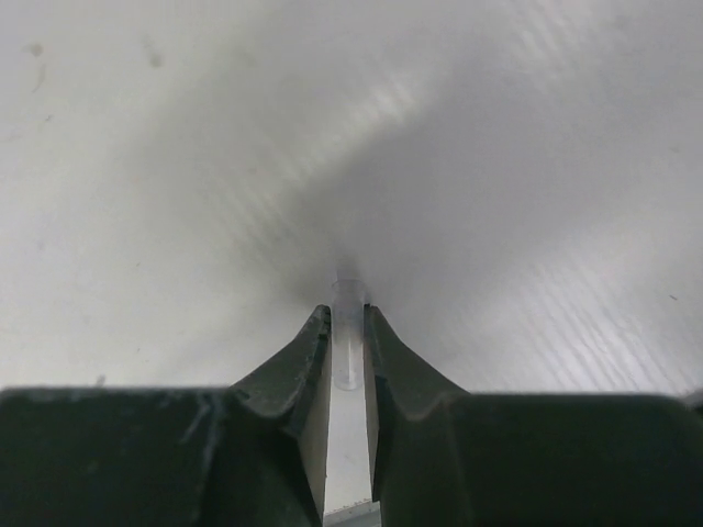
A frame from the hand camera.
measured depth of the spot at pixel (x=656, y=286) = 12.6 cm
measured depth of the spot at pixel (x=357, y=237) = 14.0 cm
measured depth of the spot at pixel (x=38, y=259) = 17.2 cm
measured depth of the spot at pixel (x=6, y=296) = 18.4 cm
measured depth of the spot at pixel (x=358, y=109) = 12.3 cm
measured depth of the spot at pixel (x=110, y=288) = 17.0 cm
